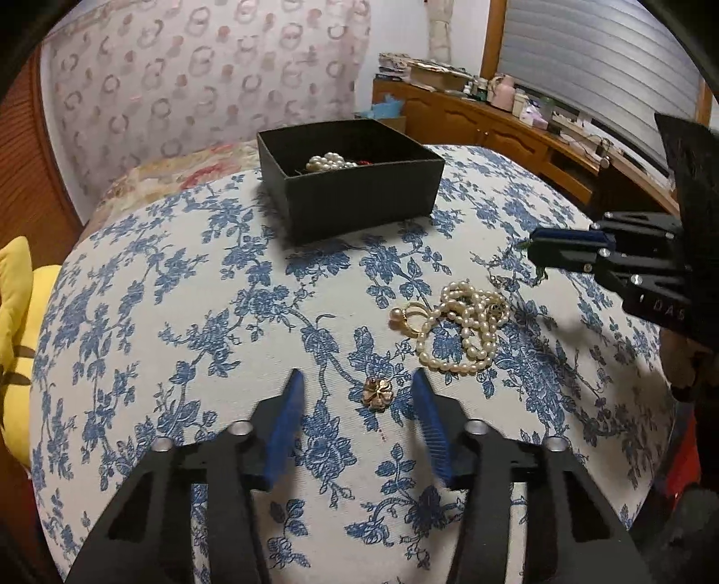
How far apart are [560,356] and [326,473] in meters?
0.165

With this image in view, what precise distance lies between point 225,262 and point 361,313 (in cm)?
10.7

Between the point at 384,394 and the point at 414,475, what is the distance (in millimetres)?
43

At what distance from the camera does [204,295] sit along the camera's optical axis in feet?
0.540

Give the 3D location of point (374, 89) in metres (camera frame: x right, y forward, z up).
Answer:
(0.121, 1.748, 1.762)

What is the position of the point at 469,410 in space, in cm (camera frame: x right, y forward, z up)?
(5.8, 13.0, -5.5)

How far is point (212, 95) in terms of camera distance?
125.1 cm

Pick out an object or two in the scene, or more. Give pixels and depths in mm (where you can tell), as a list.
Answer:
- cluttered wooden sideboard (494, 121): 1091 mm
- gold ring (403, 315)
- blue floral cloth (179, 292): 165 mm
- pearl necklace (467, 333)
- small gold flower brooch (379, 394): 131 mm

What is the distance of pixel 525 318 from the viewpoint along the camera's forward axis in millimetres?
170

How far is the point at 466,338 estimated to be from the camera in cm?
15.2

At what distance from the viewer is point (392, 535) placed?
9.0 cm

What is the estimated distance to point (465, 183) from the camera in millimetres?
291

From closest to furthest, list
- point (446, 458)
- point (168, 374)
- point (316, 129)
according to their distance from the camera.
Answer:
point (446, 458) < point (168, 374) < point (316, 129)

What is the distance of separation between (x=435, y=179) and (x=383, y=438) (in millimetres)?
191

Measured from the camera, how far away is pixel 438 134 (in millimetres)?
1453

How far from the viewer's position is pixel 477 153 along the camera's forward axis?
1.231 feet

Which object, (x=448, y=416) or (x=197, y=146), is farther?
(x=197, y=146)

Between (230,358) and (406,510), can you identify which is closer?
(406,510)
